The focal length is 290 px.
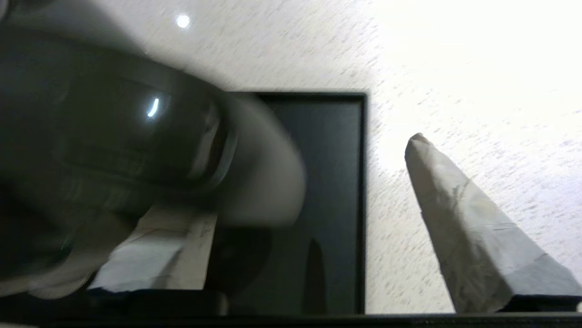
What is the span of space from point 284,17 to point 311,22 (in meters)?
0.031

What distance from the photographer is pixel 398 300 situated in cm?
24.4

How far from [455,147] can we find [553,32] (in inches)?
6.00

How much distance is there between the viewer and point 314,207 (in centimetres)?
26.7

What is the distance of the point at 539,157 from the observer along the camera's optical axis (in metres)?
0.254

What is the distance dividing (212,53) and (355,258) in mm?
258

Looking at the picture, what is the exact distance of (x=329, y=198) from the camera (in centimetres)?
26.7

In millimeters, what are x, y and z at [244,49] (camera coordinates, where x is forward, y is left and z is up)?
(317, 51, 127)

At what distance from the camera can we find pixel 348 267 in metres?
0.252

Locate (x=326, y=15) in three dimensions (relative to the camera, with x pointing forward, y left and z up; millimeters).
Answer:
(315, -37, 164)

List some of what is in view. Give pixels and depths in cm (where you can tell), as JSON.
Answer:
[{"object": "handle", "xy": [254, 173]}, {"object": "tray", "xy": [336, 182], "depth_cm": 26.8}]

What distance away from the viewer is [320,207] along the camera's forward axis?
26.7 cm

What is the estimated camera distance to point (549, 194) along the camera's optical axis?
0.247m

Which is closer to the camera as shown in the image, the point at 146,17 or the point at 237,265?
the point at 237,265

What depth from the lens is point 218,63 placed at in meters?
0.317

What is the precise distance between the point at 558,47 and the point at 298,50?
0.821 feet
